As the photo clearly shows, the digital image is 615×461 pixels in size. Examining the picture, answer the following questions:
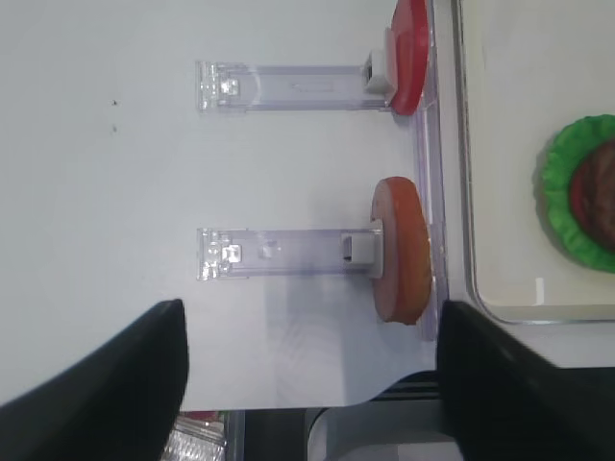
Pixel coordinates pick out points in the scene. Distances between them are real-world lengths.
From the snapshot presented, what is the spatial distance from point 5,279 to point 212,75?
21.3 cm

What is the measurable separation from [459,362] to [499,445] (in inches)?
0.79

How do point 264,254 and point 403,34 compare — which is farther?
point 264,254

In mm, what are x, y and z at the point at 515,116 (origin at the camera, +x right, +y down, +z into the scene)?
(164, -74, 376)

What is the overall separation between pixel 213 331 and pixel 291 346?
5.8cm

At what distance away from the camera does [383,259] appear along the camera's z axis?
296 millimetres

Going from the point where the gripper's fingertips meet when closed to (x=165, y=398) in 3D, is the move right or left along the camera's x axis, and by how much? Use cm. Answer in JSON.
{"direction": "left", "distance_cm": 3.2}

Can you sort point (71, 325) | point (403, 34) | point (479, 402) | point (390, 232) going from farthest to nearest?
point (71, 325)
point (403, 34)
point (390, 232)
point (479, 402)

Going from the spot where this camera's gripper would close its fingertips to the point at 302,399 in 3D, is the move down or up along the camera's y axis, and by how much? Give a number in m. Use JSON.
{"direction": "down", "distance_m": 0.110}

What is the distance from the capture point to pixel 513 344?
0.09m

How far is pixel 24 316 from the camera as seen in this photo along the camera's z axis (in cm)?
34.0

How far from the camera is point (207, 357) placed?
1.130ft

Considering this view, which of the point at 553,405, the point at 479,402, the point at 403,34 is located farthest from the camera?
the point at 403,34

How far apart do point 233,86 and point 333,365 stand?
0.738 feet

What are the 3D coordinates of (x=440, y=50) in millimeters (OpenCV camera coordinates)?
(105, -127, 377)

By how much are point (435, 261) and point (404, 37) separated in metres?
0.16

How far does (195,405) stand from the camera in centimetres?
34.1

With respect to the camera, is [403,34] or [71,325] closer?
[403,34]

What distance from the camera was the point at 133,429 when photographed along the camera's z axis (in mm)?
89

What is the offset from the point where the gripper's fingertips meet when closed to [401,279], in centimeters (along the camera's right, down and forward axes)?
(5.1, 1.1, 14.2)

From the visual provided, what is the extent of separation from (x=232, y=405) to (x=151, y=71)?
0.845 feet

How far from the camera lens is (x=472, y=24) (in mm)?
383

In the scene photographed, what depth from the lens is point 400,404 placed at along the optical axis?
605 mm

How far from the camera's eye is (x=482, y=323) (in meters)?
0.10

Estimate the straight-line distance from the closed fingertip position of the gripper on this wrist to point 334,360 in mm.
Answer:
243

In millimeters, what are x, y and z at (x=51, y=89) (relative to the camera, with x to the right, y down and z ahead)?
(-194, -90, 359)
